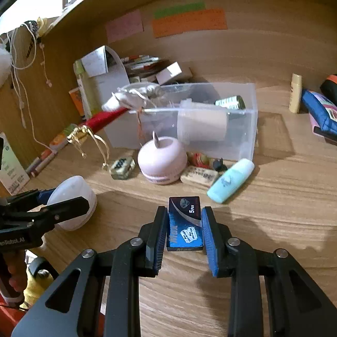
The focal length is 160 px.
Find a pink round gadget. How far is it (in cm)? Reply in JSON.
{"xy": [162, 161], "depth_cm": 17.7}
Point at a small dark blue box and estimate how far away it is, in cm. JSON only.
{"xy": [184, 222], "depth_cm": 11.3}
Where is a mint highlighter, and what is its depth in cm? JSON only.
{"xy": [231, 180], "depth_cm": 16.7}
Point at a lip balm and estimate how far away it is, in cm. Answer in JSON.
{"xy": [296, 93], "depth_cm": 27.7}
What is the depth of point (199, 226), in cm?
11.0
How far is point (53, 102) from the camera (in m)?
0.33
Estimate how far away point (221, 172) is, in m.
0.20
